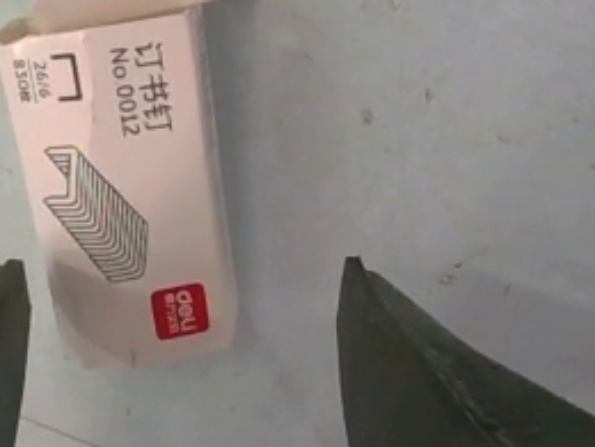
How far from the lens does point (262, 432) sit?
0.186 meters

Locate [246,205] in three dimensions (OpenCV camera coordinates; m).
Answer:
(-0.009, -0.003, 0.170)

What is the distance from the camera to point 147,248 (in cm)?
15.0

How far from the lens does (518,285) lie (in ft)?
0.598

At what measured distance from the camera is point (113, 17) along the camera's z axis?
14.2 centimetres

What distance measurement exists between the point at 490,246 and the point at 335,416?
4.2 cm

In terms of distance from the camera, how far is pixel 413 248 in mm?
177

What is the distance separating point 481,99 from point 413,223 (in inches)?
0.95

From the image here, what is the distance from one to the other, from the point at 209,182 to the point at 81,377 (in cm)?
5.3

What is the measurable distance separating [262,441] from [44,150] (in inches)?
2.91

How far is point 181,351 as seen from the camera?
0.513ft

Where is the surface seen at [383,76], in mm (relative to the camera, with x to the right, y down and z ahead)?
(14, -24, 166)

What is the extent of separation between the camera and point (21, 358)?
0.146m

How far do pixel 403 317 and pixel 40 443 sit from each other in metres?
0.090

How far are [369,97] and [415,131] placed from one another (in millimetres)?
10

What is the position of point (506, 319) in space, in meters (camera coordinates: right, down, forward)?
(0.037, 0.017, 0.184)

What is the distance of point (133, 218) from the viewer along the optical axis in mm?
148

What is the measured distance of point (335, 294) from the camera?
0.178 metres
